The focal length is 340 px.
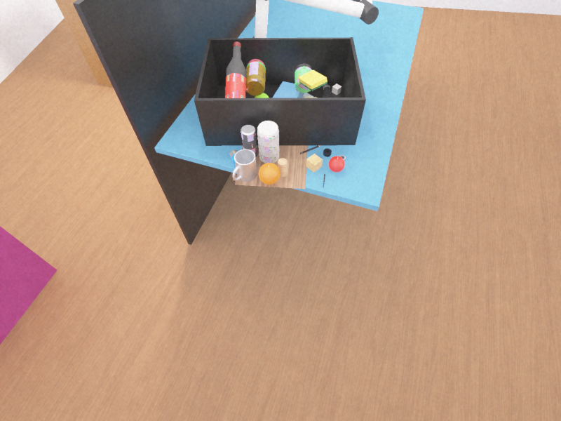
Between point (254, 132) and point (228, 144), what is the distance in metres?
0.180

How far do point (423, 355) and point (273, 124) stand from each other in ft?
4.410

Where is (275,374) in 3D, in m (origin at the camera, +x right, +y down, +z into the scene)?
(-0.025, 0.789, 1.656)

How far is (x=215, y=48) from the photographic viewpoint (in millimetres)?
1449

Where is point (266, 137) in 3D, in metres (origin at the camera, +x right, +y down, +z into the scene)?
(-0.048, -0.258, 1.211)

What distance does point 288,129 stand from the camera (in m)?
1.310

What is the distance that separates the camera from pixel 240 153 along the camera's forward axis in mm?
1246

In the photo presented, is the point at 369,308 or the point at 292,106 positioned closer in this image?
the point at 292,106

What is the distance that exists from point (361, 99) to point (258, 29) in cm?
60.2

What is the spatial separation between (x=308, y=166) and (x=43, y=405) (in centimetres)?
163.5

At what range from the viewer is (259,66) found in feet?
4.486

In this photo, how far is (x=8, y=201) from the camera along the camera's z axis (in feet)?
7.395

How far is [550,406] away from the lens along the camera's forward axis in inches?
61.78

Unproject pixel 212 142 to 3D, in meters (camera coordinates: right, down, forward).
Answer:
(-0.272, -0.272, 1.367)

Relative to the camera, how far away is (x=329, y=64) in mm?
1508

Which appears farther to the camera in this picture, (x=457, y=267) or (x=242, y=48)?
(x=457, y=267)

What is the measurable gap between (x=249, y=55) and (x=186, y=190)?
74.8 centimetres

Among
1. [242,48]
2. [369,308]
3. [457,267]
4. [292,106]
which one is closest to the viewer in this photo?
[292,106]

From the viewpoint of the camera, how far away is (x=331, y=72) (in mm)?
1542

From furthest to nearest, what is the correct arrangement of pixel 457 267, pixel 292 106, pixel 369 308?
1. pixel 457 267
2. pixel 369 308
3. pixel 292 106

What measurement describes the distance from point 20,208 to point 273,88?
1849 millimetres

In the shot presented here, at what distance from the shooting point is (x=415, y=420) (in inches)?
60.78

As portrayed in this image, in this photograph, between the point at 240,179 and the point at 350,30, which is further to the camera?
the point at 350,30
